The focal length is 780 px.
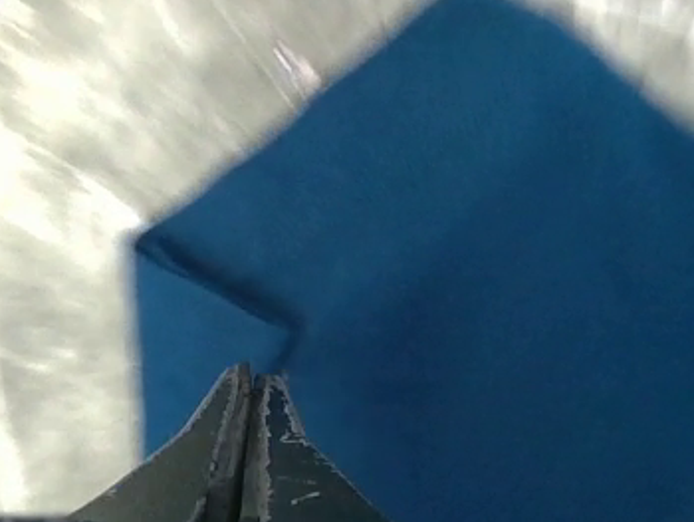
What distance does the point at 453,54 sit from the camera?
0.191 meters

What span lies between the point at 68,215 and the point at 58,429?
59mm

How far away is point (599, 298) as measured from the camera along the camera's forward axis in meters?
0.178

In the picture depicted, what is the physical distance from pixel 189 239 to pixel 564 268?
0.306 ft

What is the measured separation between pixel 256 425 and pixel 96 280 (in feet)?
0.364

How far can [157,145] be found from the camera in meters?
0.207

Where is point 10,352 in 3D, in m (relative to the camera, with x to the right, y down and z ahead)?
(-0.095, 0.026, 0.212)

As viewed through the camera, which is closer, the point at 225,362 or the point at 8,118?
the point at 225,362

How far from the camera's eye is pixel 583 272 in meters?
0.179

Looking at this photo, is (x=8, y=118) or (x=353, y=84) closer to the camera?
(x=353, y=84)

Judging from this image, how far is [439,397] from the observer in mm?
184

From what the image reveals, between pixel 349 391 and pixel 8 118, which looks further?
pixel 8 118

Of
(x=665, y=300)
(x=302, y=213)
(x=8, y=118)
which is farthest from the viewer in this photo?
(x=8, y=118)

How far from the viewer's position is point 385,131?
193 millimetres

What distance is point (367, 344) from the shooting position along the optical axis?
0.188m

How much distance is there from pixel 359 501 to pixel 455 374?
10.0 centimetres

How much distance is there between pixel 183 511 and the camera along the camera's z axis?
80mm

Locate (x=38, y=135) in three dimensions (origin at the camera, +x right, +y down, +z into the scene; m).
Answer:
(-0.087, -0.035, 0.215)

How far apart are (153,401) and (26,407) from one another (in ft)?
0.130

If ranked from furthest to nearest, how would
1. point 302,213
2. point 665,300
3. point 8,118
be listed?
1. point 8,118
2. point 302,213
3. point 665,300

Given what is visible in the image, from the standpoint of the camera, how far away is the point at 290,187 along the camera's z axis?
196mm

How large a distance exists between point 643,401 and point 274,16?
12.9cm

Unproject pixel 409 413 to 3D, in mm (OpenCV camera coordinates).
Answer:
(15, 36, 185)
